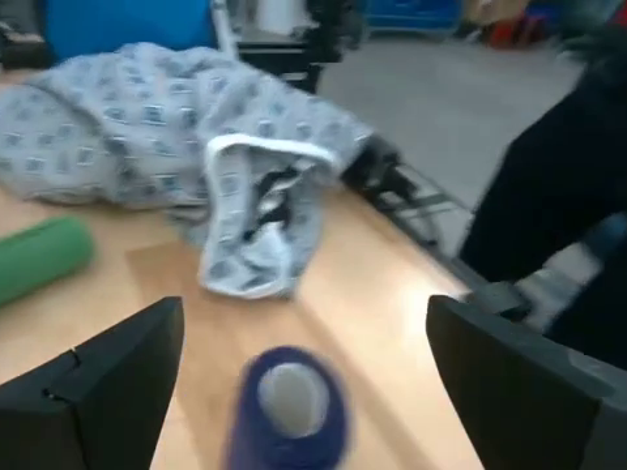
How far in front of the end effector tip, along its axis, is the grey patterned gown at (166, 149)? Don't guess: give can't see it if it isn't shown.
Answer: That'd be 22.2 cm.
How far left or right of the fingertips is the purple roll at (288, 407)? Don't guess: give can't see it if it isn't shown.
Answer: For the purple roll at (288, 407): 0.6 cm to the left.
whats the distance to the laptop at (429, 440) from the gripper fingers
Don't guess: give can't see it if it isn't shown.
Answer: can't see it
